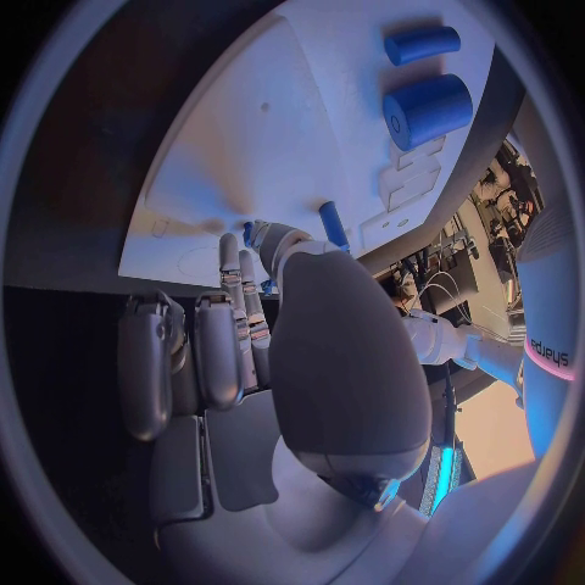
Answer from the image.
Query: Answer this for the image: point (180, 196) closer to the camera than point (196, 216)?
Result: Yes.
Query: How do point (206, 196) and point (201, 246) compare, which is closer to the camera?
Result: Point (206, 196).
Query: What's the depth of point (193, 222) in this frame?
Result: 116 millimetres.
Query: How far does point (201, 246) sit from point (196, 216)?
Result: 50 millimetres.
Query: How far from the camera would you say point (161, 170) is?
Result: 69 millimetres.
